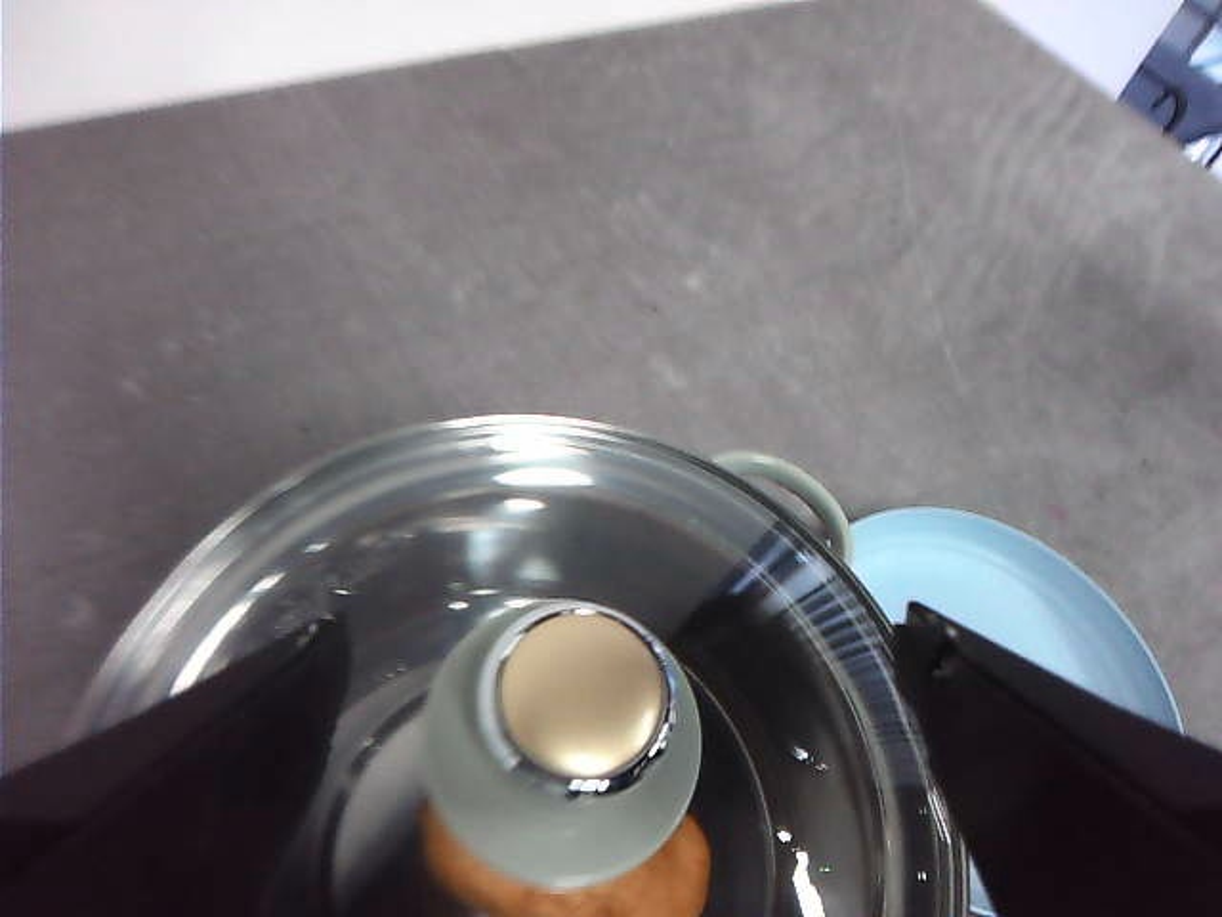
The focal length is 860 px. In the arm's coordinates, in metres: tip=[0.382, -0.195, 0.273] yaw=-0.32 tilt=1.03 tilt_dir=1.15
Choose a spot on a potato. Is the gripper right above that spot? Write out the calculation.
Potato: at (657, 881)
Spot straight below the gripper: (570, 788)
Error right in the image ~ 0.036 m
Error up in the image ~ 0.002 m
Image right, in the arm's axes = (cos(yaw), sin(yaw)) = (cos(-0.32), sin(-0.32)) = (0.949, -0.315)
Image up, in the arm's axes = (-sin(yaw), cos(yaw)) = (0.315, 0.949)
Move = error right * image right + error up * image up = 0.036 * (0.949, -0.315) + 0.002 * (0.315, 0.949) = (0.035, -0.009) m
Target = tip + move = (0.382, -0.195) + (0.035, -0.009) = (0.417, -0.204) m
Length of the move = sqrt(0.035**2 + (-0.009)**2) = 0.036 m
Lined up (within 0.02 m)? 0.036 >= 0.02, so no
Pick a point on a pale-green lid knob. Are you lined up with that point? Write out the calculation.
Pale-green lid knob: at (564, 736)
Spot straight below the gripper: (570, 788)
Error right in the image ~ -0.002 m
Error up in the image ~ 0.011 m
Image right, in the arm's axes = (cos(yaw), sin(yaw)) = (cos(-0.32), sin(-0.32)) = (0.949, -0.315)
Image up, in the arm's axes = (-sin(yaw), cos(yaw)) = (0.315, 0.949)
Move = error right * image right + error up * image up = -0.002 * (0.949, -0.315) + 0.011 * (0.315, 0.949) = (0.002, 0.011) m
Target = tip + move = (0.382, -0.195) + (0.002, 0.011) = (0.384, -0.184) m
Length of the move = sqrt(0.002**2 + 0.011**2) = 0.011 m
Lined up (within 0.02 m)? 0.011 < 0.02, so yes
